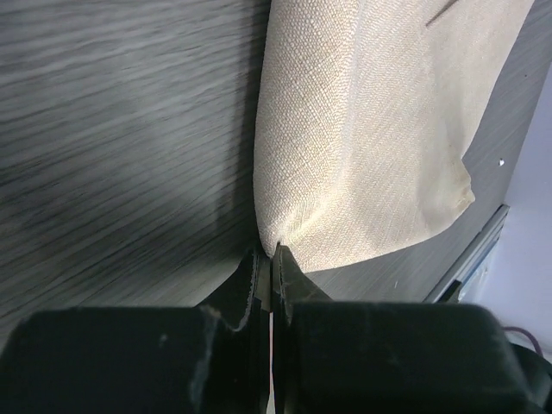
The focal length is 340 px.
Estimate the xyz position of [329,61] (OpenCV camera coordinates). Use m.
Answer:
(0.020, -0.054, 0.124)

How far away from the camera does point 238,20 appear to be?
0.11 meters

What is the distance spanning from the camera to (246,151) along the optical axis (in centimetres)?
12.9

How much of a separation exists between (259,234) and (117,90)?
0.08 metres

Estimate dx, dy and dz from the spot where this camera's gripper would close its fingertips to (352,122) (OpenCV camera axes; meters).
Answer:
(0.038, -0.058, 0.007)

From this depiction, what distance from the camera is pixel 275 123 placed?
0.414 feet

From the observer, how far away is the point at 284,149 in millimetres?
131

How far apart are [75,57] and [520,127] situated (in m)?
0.53

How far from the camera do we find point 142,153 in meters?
0.10

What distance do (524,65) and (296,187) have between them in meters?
0.36

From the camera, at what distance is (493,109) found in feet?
1.09

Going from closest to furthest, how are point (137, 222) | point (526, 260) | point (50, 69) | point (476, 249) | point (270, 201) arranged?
point (50, 69)
point (137, 222)
point (270, 201)
point (476, 249)
point (526, 260)

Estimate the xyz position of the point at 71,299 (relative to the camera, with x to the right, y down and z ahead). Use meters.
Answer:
(-0.063, 0.028, 0.102)

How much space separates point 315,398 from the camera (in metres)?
0.03

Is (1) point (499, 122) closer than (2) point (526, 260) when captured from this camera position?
Yes

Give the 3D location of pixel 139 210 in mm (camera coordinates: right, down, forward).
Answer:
(-44, 1, 107)

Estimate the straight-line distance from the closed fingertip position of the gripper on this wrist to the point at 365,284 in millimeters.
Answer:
140

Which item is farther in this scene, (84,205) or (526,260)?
(526,260)

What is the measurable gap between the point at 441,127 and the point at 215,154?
0.17 m

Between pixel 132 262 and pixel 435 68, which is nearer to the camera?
pixel 132 262

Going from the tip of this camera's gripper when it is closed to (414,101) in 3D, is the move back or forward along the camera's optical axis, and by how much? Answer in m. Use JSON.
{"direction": "forward", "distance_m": 0.044}

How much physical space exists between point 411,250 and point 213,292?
26.6 centimetres

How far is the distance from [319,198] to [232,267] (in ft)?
0.16

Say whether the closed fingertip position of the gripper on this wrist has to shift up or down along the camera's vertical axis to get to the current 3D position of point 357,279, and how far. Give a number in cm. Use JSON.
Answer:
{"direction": "down", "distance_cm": 3.3}

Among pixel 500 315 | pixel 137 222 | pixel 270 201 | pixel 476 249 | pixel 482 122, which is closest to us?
pixel 137 222

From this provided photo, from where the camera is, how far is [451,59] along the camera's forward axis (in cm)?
21.0

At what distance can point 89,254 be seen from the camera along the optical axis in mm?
101
